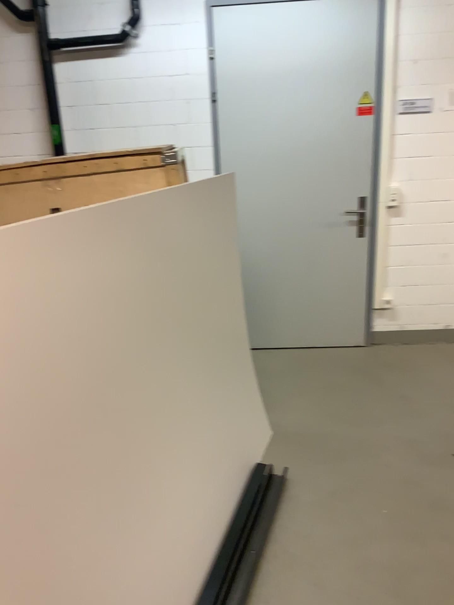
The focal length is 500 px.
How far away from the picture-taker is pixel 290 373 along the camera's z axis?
3371 mm

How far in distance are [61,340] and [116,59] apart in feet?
8.40

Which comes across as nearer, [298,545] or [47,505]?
[47,505]

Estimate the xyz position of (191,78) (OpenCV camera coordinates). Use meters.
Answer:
(-0.22, -1.41, 3.25)

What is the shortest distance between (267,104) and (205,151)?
0.50 m

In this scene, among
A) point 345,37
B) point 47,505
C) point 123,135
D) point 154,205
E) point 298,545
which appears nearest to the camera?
point 47,505

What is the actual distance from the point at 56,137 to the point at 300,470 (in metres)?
2.64

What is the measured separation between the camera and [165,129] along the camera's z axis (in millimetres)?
3340

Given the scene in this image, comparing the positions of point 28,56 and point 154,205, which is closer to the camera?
point 154,205

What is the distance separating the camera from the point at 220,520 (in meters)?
2.00

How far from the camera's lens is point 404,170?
132 inches

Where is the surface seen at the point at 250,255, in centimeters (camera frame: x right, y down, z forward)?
(18, -29, 357)

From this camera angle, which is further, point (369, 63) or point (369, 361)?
point (369, 361)

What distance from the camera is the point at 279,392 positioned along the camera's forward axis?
3.12 meters

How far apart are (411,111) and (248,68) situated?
1087 mm

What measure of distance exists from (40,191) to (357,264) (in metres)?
2.33

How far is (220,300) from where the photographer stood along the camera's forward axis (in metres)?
2.26

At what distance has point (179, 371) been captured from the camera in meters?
1.89

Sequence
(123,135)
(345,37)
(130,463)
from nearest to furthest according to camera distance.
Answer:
(130,463), (345,37), (123,135)

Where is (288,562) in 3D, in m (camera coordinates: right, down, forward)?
(0.23, 1.00, 1.88)

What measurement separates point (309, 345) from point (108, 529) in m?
2.52

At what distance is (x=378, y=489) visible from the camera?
2.23 meters

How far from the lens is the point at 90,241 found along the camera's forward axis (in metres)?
1.41
